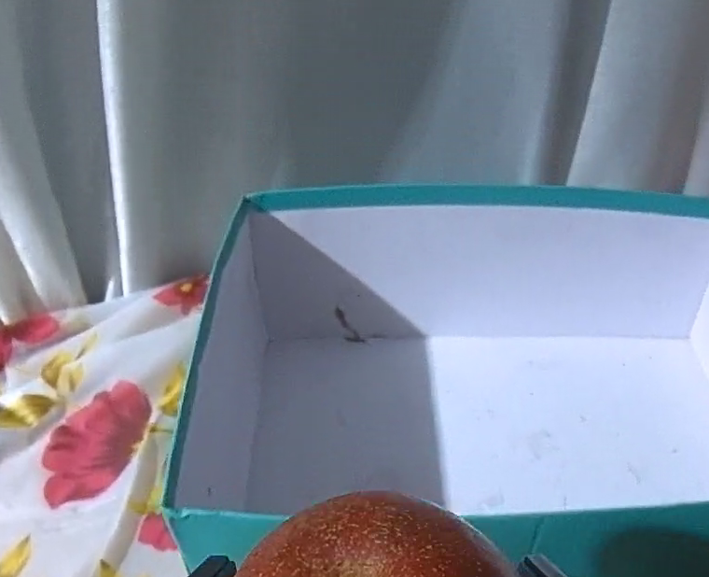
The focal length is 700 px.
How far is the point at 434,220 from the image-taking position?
0.383 metres

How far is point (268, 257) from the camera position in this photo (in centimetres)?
40.0

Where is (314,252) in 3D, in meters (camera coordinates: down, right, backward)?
(-0.021, -0.023, -0.398)

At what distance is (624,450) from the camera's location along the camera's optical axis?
1.178 ft

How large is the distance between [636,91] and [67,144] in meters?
0.397

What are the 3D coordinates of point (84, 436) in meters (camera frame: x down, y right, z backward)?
(0.082, -0.158, -0.379)

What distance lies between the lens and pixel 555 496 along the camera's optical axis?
1.105 ft

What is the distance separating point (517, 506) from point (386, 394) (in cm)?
10.3

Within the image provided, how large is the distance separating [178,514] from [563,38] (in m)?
0.399

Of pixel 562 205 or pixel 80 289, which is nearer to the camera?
pixel 562 205

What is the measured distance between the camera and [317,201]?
37.7cm

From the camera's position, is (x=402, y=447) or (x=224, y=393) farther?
(x=402, y=447)

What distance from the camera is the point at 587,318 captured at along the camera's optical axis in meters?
0.419

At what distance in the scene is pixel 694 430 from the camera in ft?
1.209

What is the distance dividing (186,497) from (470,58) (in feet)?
1.133

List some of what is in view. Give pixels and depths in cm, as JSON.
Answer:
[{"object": "teal box", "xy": [699, 541], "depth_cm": 21.8}]

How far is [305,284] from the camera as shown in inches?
16.23

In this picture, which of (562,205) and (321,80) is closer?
(562,205)
